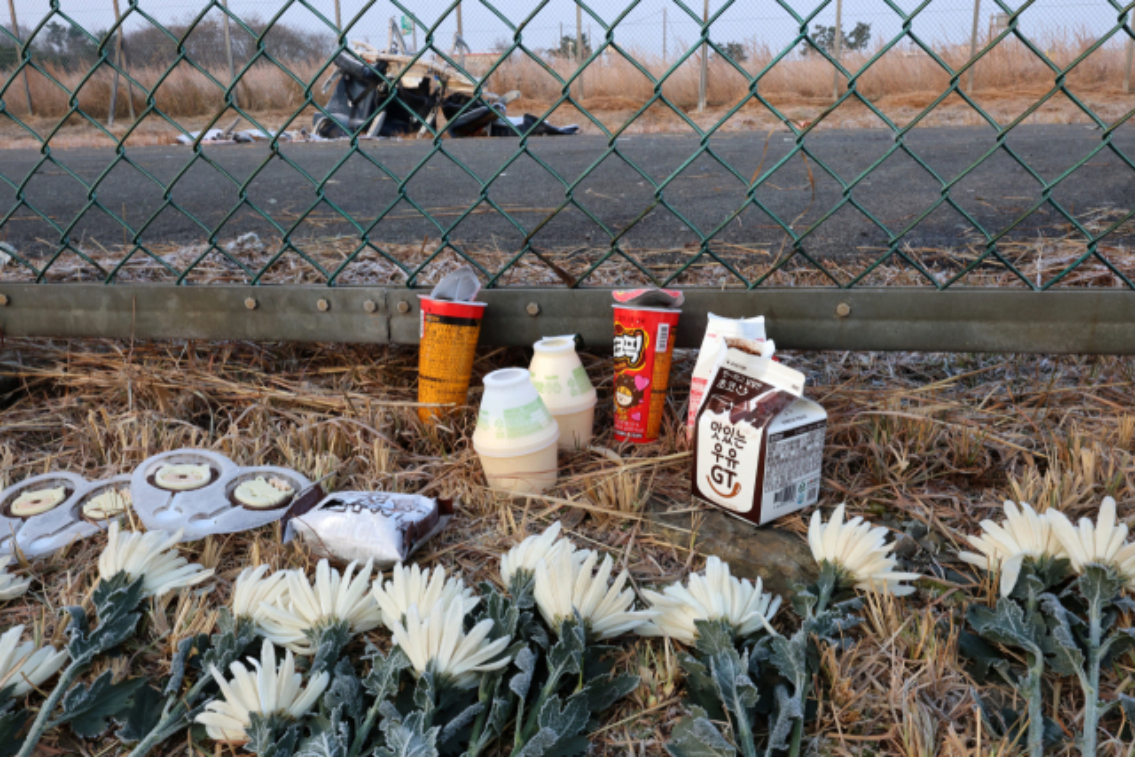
Q1. Estimate depth: the small rock.
A1. 83.4 cm.

Q2. Find the distance between the snack package near (215, 493) and the camera.
A2. 90.1 cm.

Q3. How far away does the plastic food container near (516, 435) sit from the point where this was shot?
A3. 89.8 cm.

Q4. Of the two, the spot at pixel (382, 536) and the spot at pixel (424, 415), which one is farther back?
A4. The spot at pixel (424, 415).

Q5. Is the red cylindrical container near (642, 369) less than 200 cm from the camera?
A5. Yep.

Q6. Work out how far the spot at pixel (855, 467) is from the camera's viewpoint.
A6. 93.7 cm.

Q7. How long would a straight line from the red cylindrical container near (642, 369) to the plastic food container near (516, 435) be?
A7. 13.5 cm.

Q8. Calculate the distance from the spot at pixel (508, 428) to the snack package near (215, 493).
A8. 24.7 cm.

